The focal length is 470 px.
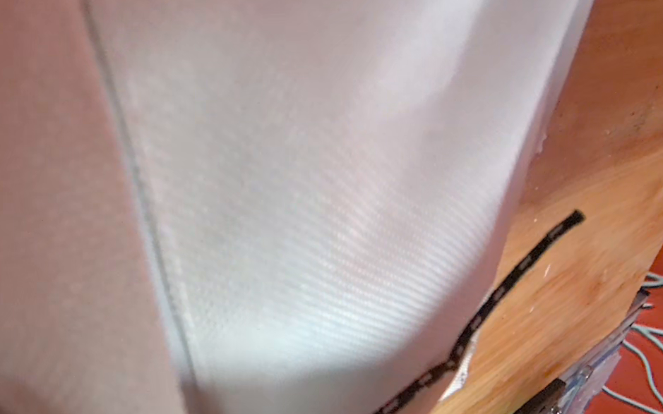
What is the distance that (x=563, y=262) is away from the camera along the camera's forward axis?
1.339 feet

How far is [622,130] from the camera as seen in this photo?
36.8 centimetres

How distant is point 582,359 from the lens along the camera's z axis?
2.037 feet

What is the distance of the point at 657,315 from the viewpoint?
0.735 m

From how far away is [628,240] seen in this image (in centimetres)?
51.6

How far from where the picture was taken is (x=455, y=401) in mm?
382
